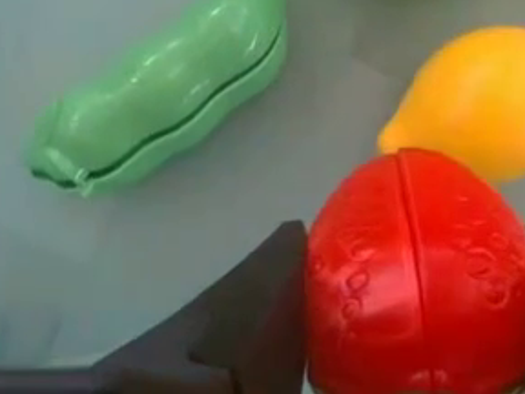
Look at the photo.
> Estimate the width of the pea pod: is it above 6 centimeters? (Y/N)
N
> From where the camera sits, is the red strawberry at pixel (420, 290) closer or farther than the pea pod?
closer
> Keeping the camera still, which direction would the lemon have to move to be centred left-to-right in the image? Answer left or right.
left
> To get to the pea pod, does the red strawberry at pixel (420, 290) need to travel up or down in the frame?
up
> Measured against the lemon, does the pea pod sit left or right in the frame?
left
